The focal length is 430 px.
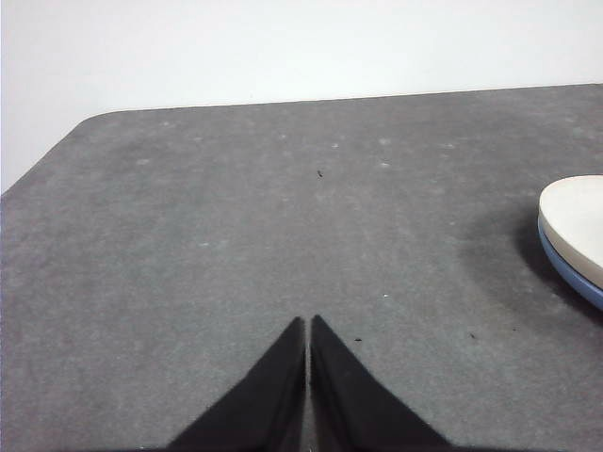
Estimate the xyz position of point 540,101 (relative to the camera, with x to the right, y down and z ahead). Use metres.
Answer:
(0.355, -0.192, 0.659)

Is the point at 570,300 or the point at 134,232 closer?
the point at 570,300

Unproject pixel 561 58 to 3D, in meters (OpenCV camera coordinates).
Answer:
(0.414, -0.275, 0.703)

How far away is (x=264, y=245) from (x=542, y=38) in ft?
1.994

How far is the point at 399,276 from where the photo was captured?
1.060 feet

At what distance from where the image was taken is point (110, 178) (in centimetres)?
48.1

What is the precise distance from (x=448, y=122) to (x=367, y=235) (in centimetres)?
30.8

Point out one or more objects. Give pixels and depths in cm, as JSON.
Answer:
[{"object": "white plate", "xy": [577, 215], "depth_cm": 35.9}]

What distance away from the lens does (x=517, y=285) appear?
311mm

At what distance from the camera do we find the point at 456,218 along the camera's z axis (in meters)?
0.388

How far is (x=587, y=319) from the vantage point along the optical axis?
281 millimetres

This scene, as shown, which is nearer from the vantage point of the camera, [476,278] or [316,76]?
[476,278]

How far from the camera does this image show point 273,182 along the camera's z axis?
462 millimetres

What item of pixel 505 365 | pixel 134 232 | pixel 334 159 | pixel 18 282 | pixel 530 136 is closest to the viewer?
pixel 505 365

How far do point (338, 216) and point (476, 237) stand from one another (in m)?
0.121

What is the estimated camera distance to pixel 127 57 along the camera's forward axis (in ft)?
2.112

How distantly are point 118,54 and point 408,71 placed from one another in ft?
1.465

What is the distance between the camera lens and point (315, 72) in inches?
26.71
